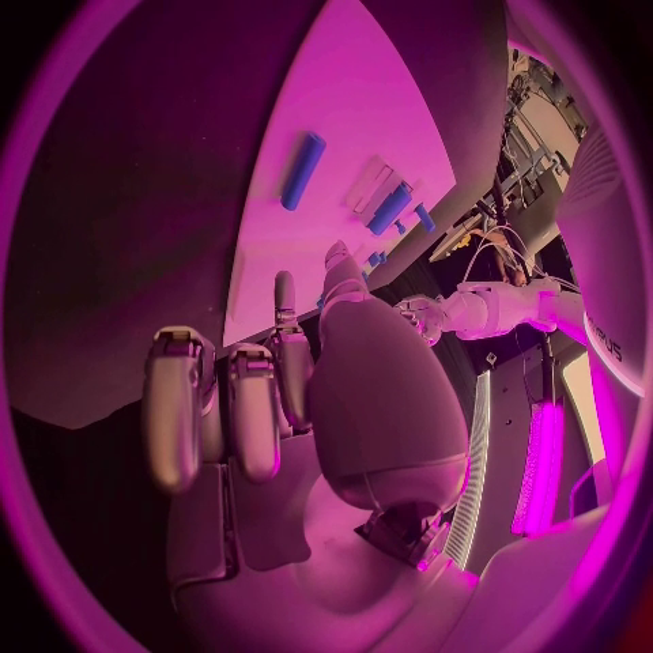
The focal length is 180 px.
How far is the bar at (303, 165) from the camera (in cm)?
11.2
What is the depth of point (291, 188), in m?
0.12
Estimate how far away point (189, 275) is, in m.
0.14
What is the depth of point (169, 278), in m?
0.13
